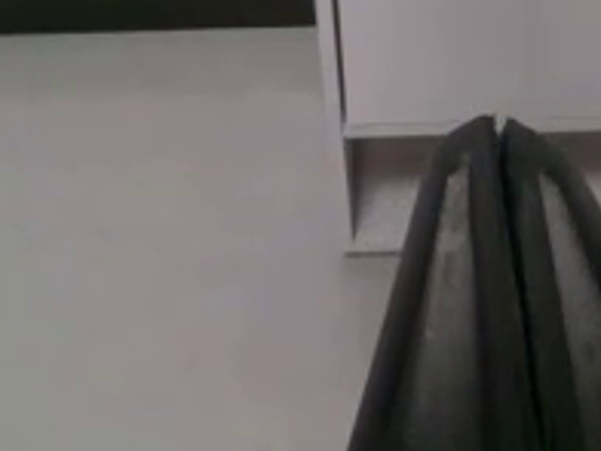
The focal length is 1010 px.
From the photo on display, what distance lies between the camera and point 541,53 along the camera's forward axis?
54.9 centimetres

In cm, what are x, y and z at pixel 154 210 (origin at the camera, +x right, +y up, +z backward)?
(-10.3, 1.2, -74.9)

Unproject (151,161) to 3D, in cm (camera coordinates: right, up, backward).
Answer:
(-10.9, 4.9, -77.3)

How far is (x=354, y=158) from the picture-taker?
0.678 m

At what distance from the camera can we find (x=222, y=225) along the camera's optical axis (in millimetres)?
737

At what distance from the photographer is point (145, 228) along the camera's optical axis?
0.741m

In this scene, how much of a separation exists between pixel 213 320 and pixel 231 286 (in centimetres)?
2.8

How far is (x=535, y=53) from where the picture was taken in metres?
0.549

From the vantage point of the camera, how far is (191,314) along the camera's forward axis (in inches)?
27.51

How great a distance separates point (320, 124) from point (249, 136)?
0.180 feet

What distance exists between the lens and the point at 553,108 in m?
0.584

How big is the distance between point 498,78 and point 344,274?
0.201 m

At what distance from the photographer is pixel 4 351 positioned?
695 mm

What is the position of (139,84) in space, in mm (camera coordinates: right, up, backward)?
(-125, 113, -815)

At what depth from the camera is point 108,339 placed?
0.693 m
